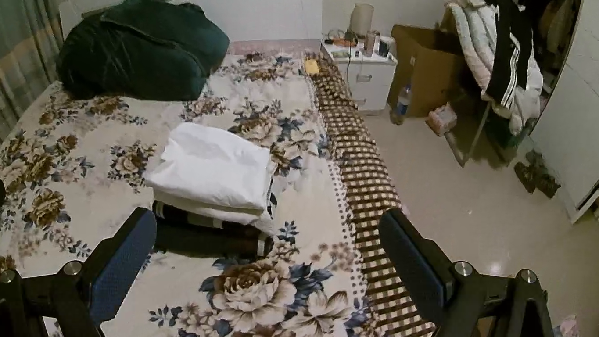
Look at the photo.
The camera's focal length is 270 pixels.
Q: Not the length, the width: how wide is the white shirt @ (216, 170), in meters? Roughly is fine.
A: 0.29 meters
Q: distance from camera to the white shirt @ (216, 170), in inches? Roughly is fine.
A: 25 inches
